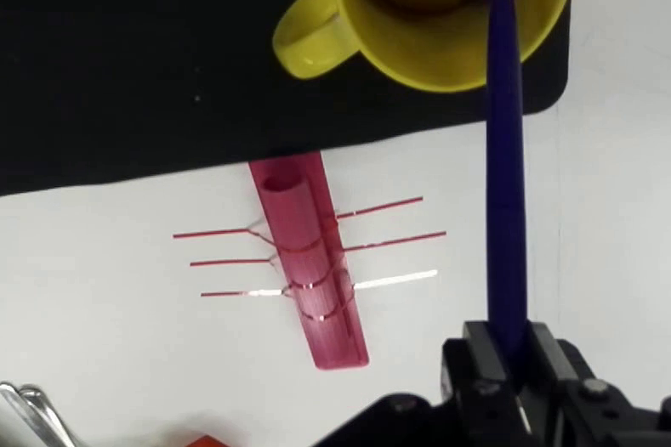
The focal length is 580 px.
* **the pink holder width (real):** 4.4 centimeters.
